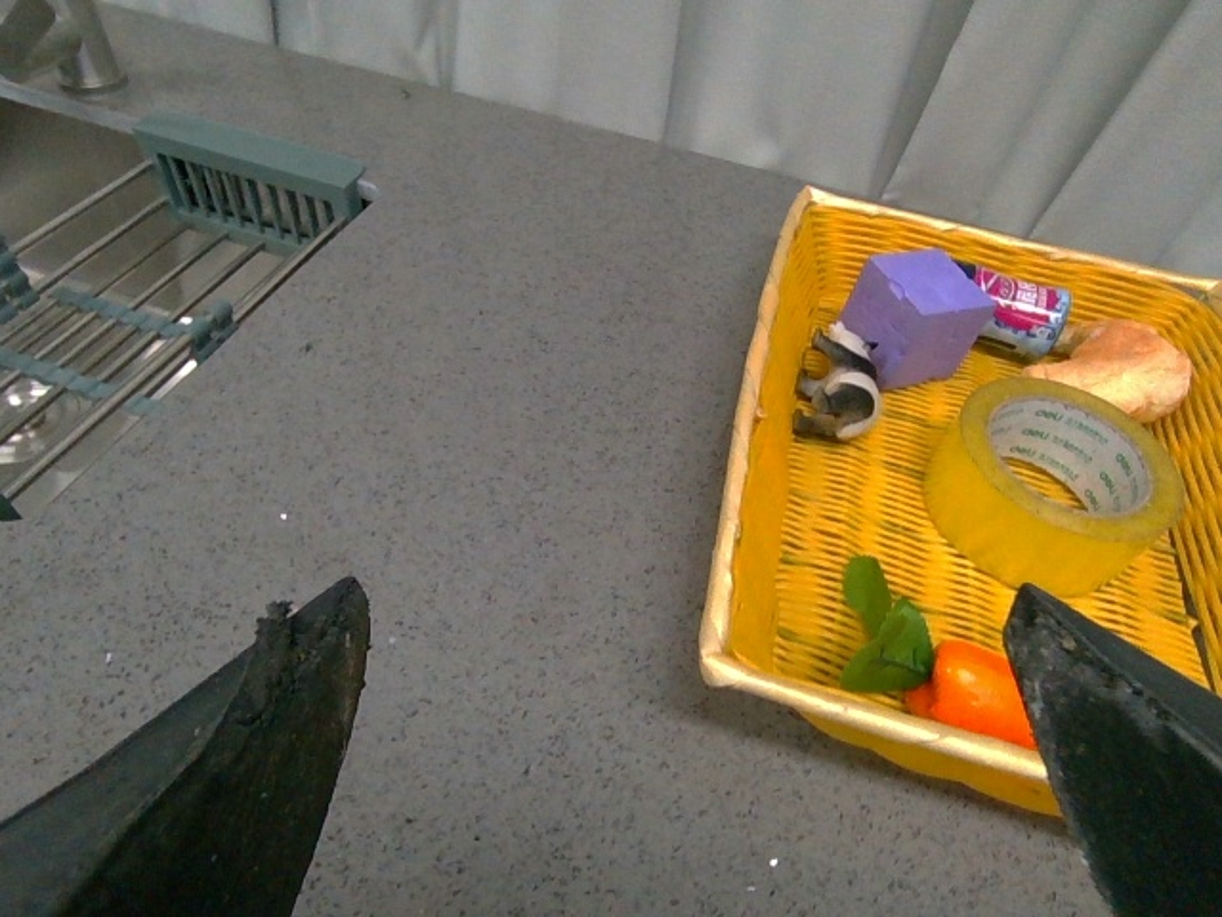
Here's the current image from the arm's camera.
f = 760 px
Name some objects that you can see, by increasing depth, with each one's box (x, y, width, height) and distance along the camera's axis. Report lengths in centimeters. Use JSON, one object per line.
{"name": "orange toy carrot", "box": [840, 556, 195, 193], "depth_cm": 30.7}
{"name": "yellow plastic basket", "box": [701, 187, 521, 627], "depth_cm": 35.0}
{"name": "yellow tape roll", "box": [924, 378, 260, 218], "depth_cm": 39.1}
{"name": "black and white toy animal", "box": [792, 323, 90, 116], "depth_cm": 40.8}
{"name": "purple cube", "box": [840, 248, 155, 142], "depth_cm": 43.0}
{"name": "toy chicken leg", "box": [1023, 319, 168, 103], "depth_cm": 44.1}
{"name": "purple and white can", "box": [957, 262, 116, 97], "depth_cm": 48.3}
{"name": "metal sink", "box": [0, 97, 334, 421], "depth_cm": 57.3}

